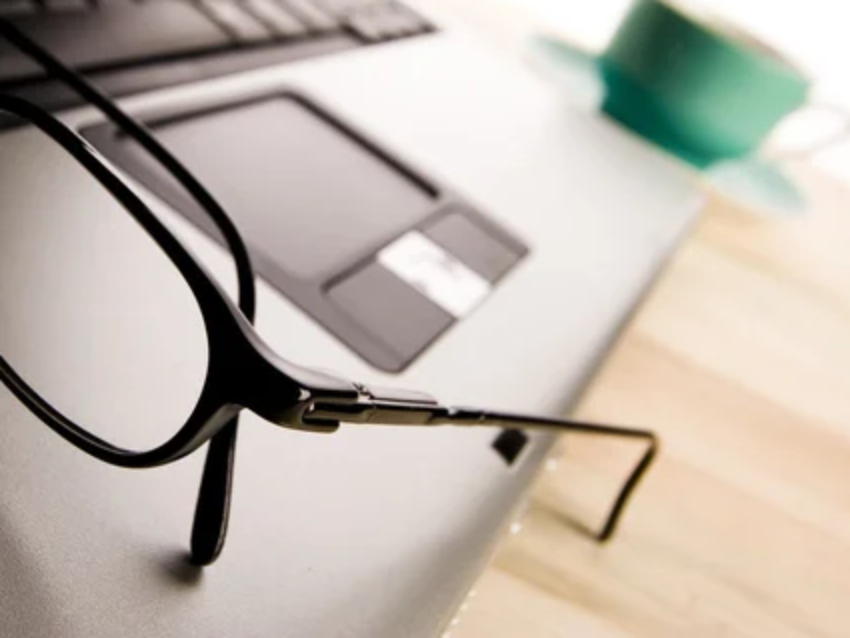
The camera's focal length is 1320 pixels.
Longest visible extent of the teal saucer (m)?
0.118
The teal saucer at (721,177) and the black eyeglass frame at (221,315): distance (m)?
0.309
